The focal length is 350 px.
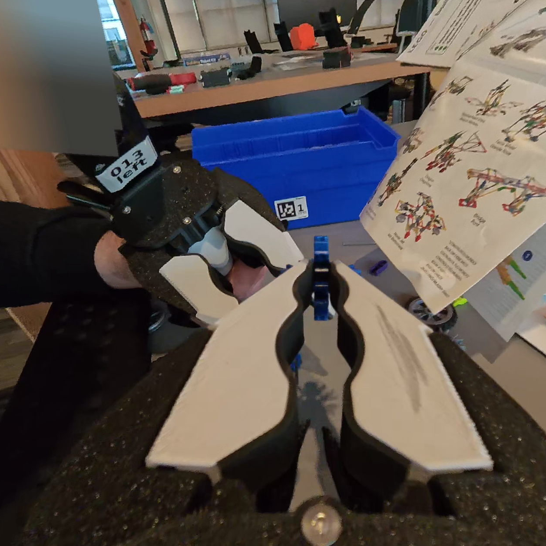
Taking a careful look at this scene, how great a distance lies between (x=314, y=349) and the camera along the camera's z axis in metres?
0.292

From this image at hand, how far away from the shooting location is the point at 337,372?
266mm

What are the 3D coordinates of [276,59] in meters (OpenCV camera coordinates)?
(0.038, -0.735, 1.304)

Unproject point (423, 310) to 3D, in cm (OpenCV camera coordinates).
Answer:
(13.9, 3.6, 29.6)

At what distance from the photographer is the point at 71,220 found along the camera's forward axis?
36.1 cm

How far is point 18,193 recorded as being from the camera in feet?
2.354

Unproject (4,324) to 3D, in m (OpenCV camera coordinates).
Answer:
(-1.221, 0.262, 1.850)

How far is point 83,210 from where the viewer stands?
0.378 metres

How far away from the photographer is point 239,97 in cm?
79.5

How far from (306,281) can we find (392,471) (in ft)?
0.225

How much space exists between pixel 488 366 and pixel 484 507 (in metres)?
0.233

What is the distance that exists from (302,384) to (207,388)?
19.9 cm

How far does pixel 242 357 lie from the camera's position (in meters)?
0.087

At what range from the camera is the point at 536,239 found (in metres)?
0.202

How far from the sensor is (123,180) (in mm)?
252
